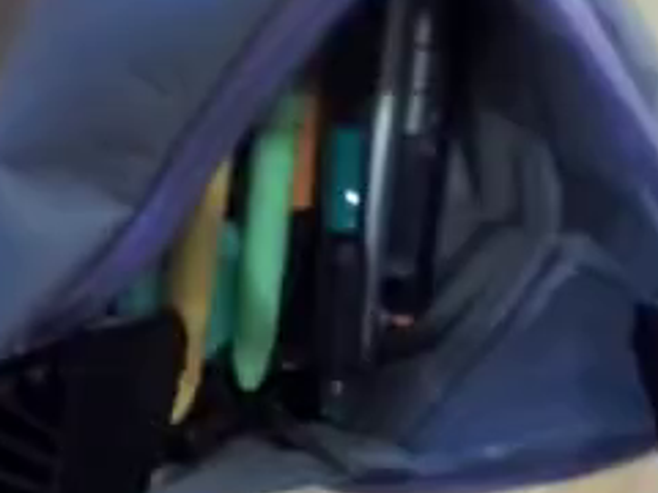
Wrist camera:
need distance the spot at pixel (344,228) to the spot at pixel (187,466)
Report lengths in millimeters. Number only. 72
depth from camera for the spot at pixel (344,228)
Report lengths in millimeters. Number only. 210
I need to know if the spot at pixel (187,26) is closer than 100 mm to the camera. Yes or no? no
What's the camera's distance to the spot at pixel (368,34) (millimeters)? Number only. 209
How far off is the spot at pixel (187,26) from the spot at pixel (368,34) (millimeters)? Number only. 38
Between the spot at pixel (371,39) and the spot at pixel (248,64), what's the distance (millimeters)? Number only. 30
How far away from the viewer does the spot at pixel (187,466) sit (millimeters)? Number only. 237
